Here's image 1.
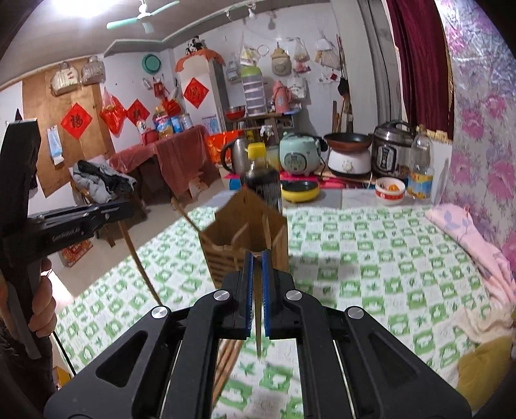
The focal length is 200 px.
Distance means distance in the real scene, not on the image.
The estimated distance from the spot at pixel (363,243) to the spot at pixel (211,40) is 306.6 centimetres.
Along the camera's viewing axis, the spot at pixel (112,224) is 194.1 centimetres out.
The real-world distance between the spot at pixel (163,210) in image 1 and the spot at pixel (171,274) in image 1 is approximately 184.4 centimetres.
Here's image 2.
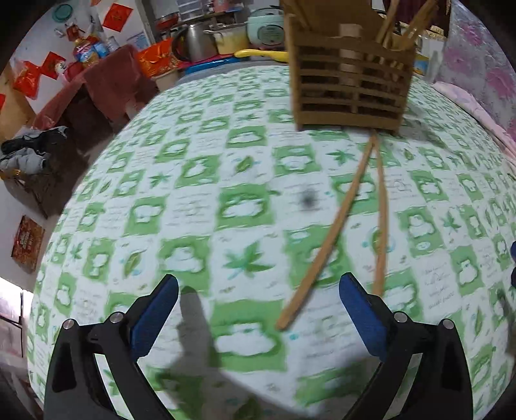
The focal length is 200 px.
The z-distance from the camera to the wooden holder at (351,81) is 15.6 centimetres.
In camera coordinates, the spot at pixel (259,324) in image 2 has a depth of 10.2 centimetres.
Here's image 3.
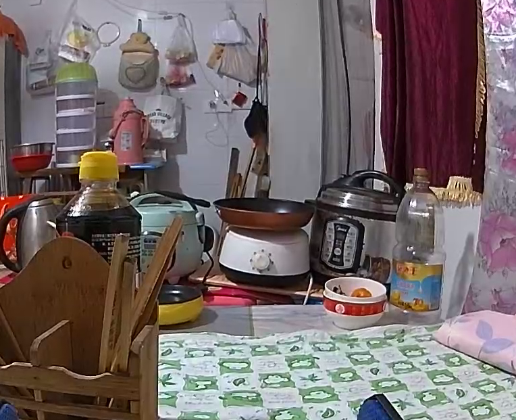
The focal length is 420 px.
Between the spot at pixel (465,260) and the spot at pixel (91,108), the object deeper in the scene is the spot at pixel (91,108).
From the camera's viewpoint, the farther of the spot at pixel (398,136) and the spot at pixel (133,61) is the spot at pixel (133,61).
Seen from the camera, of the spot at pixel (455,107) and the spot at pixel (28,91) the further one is the spot at pixel (28,91).
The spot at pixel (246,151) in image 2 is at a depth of 19.2 centimetres.
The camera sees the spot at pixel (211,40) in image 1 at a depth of 203.2 centimetres.
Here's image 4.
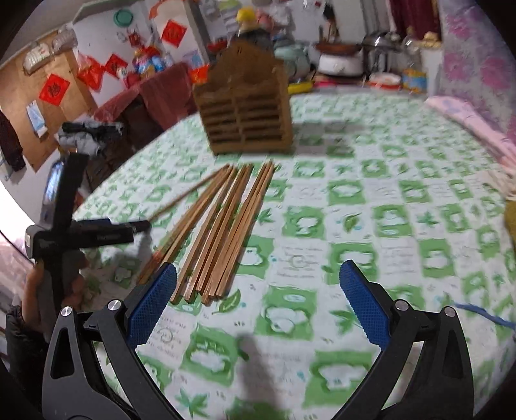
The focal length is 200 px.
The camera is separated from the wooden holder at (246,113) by 27.9 centimetres.
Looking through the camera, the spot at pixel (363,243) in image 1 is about 44.8 centimetres away.
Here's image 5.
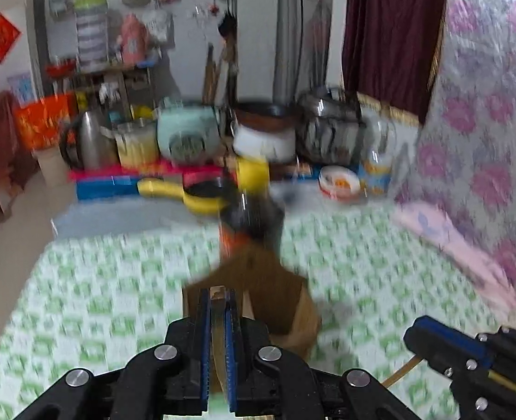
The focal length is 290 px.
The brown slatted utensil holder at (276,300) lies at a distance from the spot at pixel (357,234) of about 40.6 centimetres.
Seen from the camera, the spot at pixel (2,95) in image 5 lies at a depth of 118.6 centimetres.
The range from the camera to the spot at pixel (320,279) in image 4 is 14.8 centimetres.
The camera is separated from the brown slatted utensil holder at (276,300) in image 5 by 32.3 centimetres.
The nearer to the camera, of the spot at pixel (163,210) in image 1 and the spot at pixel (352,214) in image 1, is the spot at pixel (352,214) in image 1.
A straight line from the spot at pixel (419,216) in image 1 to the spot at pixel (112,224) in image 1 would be 274.0 centimetres long.
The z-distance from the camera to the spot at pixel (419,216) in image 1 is 48.5 centimetres.
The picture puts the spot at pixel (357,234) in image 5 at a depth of 66.2 centimetres.
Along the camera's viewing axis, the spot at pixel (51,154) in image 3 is 206.5 centimetres out.
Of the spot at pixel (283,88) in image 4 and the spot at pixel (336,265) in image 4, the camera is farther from the spot at pixel (283,88) in image 4.
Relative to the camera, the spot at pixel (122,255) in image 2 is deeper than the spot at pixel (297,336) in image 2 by 4.0 centimetres.
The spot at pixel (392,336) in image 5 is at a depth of 40.8 centimetres.
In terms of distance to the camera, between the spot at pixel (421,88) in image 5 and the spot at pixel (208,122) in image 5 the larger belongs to the spot at pixel (208,122) in image 5.
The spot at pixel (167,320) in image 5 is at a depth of 41.1 centimetres.
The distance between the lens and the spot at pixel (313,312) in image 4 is 12.8 centimetres.
